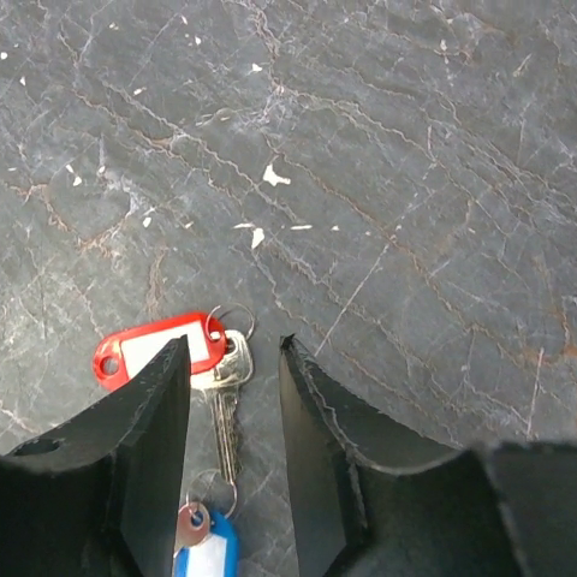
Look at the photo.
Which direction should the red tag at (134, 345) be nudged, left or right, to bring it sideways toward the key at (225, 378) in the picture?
right
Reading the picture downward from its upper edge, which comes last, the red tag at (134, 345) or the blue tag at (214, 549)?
the blue tag
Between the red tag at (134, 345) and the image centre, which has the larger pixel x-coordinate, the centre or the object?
the centre
